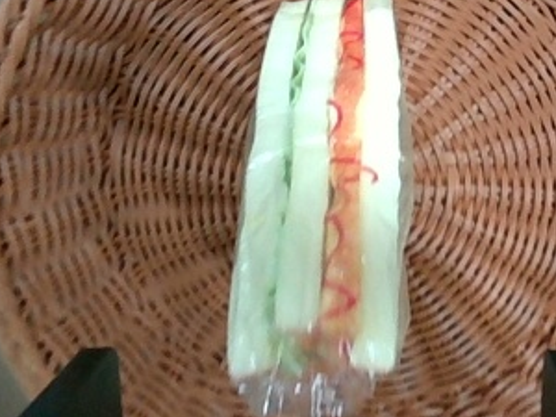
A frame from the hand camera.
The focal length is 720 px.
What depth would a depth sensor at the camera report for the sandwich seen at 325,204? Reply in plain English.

Its depth is about 22.2 cm.

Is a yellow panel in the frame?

No

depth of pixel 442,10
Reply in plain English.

Its depth is about 28.7 cm.

